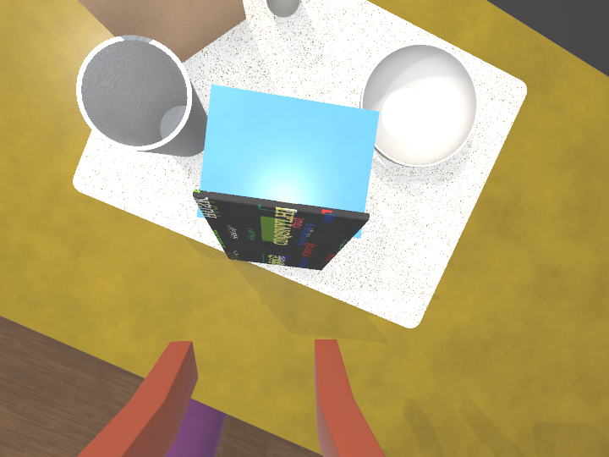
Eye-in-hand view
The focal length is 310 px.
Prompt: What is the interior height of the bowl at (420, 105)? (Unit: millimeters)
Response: 31 mm

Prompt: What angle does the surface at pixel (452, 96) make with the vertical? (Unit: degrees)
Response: 51°

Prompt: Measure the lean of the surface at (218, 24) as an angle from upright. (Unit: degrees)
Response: 0°

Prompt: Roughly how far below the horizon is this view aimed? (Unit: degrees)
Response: 84°

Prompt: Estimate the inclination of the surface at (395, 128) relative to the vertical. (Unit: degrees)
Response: 90°

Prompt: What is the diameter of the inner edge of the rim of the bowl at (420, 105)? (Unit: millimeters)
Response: 110 mm

